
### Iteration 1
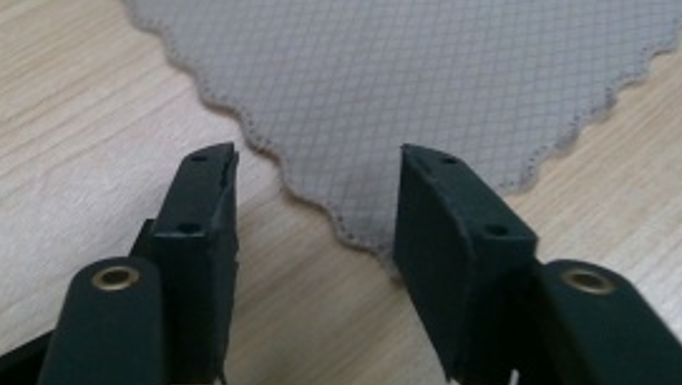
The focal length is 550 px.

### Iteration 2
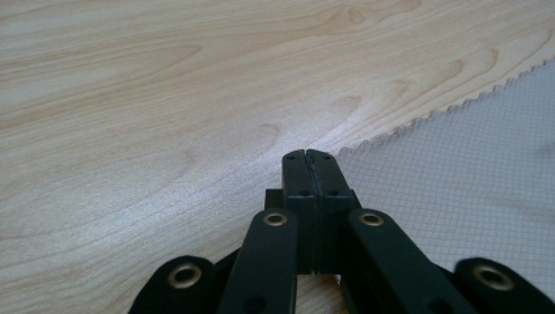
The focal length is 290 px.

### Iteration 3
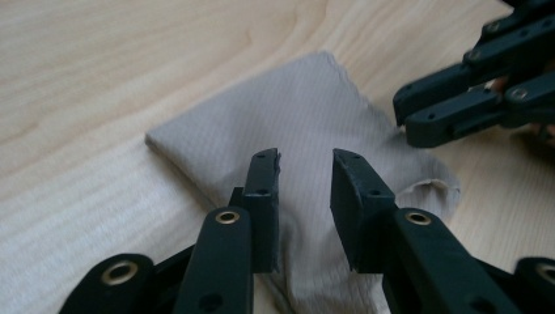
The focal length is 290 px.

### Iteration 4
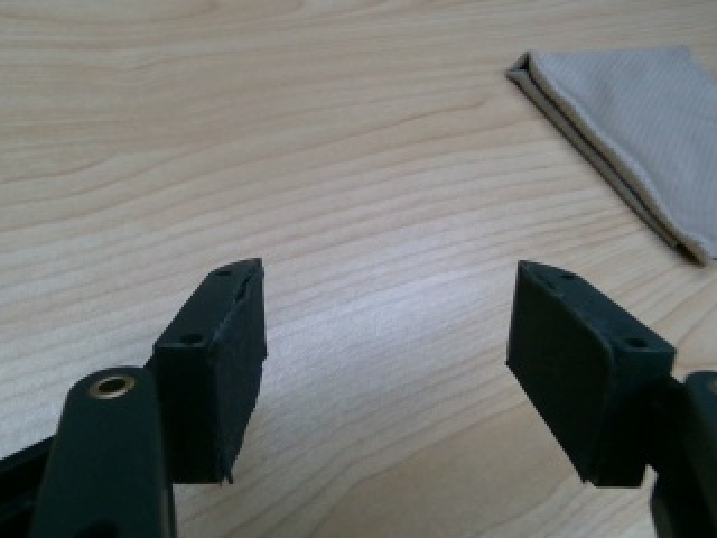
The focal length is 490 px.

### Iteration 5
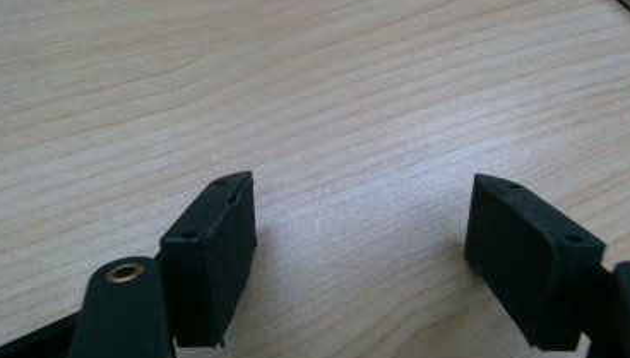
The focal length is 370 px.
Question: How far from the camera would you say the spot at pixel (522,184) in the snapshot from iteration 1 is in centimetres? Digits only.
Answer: 12.3

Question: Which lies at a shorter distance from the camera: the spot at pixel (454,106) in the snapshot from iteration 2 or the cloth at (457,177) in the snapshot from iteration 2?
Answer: cloth at (457,177) in the snapshot from iteration 2

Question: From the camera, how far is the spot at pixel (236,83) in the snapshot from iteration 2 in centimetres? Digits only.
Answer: 15.1

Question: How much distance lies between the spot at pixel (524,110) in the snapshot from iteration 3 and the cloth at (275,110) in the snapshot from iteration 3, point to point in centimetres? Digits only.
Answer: 11.5

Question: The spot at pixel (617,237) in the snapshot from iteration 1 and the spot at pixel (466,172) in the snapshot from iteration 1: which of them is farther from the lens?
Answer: spot at pixel (617,237) in the snapshot from iteration 1

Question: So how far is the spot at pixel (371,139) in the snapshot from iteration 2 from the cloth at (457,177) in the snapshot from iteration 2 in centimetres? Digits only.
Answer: 4.7

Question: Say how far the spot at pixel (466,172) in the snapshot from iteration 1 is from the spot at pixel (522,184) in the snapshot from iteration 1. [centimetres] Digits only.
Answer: 4.1

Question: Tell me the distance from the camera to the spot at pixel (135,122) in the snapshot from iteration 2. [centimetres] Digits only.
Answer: 13.2

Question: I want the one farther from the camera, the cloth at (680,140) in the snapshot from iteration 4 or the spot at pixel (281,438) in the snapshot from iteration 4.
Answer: cloth at (680,140) in the snapshot from iteration 4

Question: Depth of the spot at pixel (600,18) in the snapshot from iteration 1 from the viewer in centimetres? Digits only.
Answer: 14.1

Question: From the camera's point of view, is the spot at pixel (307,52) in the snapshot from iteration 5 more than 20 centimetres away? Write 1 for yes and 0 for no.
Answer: 0

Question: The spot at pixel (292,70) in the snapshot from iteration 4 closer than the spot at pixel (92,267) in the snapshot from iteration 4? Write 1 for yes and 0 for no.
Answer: 0

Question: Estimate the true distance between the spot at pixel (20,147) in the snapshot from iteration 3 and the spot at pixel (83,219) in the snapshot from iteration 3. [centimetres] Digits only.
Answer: 4.4

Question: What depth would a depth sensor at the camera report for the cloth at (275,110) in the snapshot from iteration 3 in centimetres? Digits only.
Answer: 15.5

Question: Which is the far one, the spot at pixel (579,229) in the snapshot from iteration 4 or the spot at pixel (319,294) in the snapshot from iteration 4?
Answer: spot at pixel (579,229) in the snapshot from iteration 4

